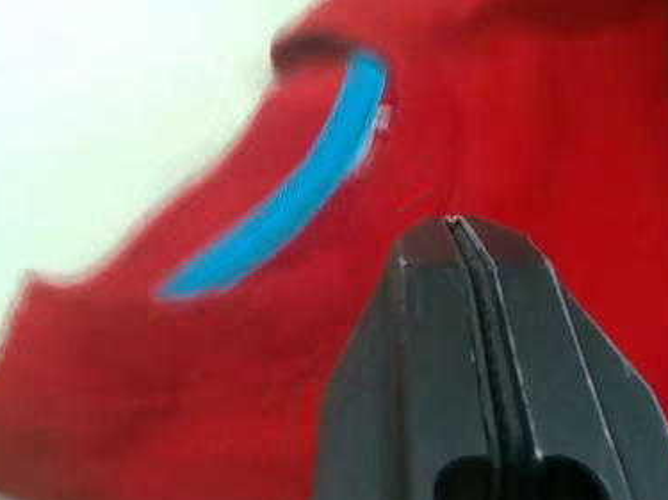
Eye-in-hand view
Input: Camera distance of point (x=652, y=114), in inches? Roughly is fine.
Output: 6 inches
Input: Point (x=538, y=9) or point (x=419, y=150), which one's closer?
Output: point (x=419, y=150)
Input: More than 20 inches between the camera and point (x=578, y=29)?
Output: no
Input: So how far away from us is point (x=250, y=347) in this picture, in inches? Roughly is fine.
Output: 4 inches
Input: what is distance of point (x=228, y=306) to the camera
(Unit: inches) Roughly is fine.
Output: 5 inches
